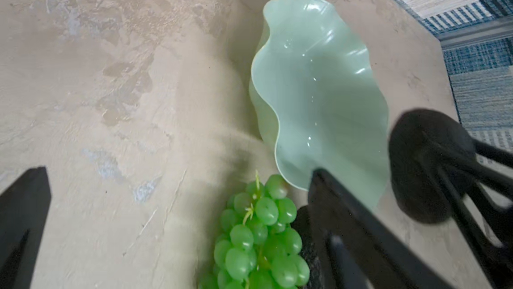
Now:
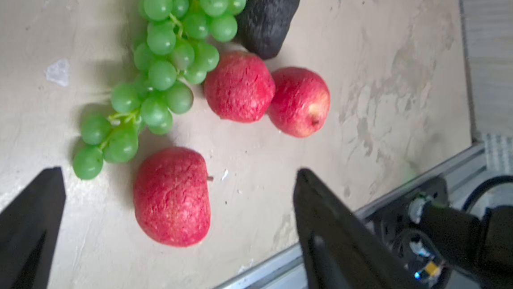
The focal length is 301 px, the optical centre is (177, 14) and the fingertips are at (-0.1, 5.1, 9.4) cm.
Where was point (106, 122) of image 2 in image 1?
out of view
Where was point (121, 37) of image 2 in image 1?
[190, 274]
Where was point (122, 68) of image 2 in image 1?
out of view
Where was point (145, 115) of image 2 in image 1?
out of view
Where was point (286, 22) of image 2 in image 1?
out of view
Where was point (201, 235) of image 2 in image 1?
out of view
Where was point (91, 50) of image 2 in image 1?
[165, 284]
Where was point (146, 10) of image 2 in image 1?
[226, 266]
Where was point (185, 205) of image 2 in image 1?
out of view
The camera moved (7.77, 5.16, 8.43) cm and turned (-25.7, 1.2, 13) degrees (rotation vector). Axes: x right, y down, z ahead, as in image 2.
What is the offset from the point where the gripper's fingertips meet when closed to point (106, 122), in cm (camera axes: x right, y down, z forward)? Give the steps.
Same point in image 1: out of view, so can't triangulate
Depth by eye ~ 19.9 cm
Right of the camera ~ -4.7 cm
Down from the camera ~ 6.6 cm
From the fingertips = (right, down, depth) - fingertips = (-4.7, 6.6, 19.9) - (-0.1, 5.1, 9.4) = (-4.6, 1.5, 10.5) cm
Between the fingers? no
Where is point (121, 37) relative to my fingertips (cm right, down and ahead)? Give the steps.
Same point in image 1: (190, 274)
Lens distortion: small
Without the rotation = (190, 274) rotated by (25.7, -1.2, -13) degrees = (214, 90)
Parallax in x = 214 - 121 = 93 px
Pixels from centre = 214 - 177 = 37 px
Depth = (focal length * move right - pixels from centre * move ahead) / parallax = (301 * 7.77 - 37 * 8.43) / 93 = (2338.77 - 311.91) / 93 = 2026.86 / 93 = 21.8 cm
Right of the camera ~ -4.1 cm
Down from the camera ~ 1.5 cm
From the fingertips = (right, down, depth) - fingertips = (-4.1, 1.5, 21.8) - (-0.1, 5.1, 9.4) = (-4.0, -3.6, 12.4) cm
Between the fingers? no
